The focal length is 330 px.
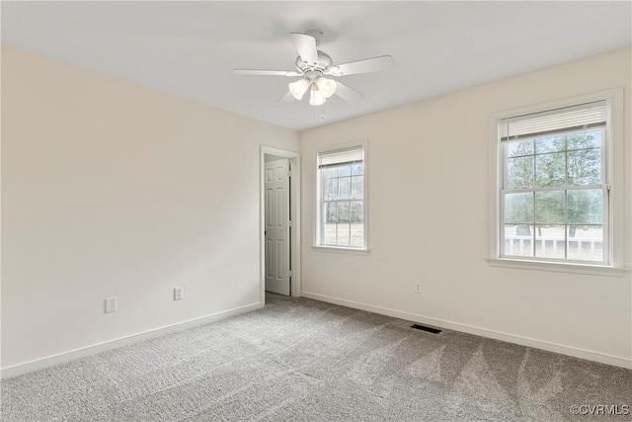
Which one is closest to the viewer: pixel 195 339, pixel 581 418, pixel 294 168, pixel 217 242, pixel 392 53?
pixel 581 418

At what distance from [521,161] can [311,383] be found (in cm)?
268

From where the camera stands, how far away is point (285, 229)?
16.0ft

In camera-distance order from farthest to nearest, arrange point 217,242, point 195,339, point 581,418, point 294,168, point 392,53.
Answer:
1. point 294,168
2. point 217,242
3. point 195,339
4. point 392,53
5. point 581,418

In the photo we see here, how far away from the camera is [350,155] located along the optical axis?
4332 millimetres

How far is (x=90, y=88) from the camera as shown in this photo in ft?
9.30

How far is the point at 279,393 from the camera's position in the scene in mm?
2193

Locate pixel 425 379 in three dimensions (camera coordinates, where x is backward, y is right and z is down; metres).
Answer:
(-2.37, 0.79, 1.23)

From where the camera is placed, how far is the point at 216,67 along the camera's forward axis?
110 inches

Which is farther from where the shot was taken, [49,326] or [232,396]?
[49,326]

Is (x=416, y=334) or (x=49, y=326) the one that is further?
(x=416, y=334)

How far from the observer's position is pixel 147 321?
3.19 m

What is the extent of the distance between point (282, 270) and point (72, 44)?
11.7 feet

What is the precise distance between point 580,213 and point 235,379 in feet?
10.1

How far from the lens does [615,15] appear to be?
210 centimetres

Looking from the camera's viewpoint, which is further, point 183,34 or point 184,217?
point 184,217

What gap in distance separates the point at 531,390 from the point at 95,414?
2.82 m

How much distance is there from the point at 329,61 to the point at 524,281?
8.38 ft

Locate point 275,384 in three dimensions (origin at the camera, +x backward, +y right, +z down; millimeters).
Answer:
(-2307, -291, 1233)

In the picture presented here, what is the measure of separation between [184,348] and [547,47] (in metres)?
3.91

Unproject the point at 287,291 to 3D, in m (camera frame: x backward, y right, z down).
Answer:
(-4.92, -0.43, 1.21)

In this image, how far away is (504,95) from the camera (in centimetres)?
307

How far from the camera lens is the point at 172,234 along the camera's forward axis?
3.39 m
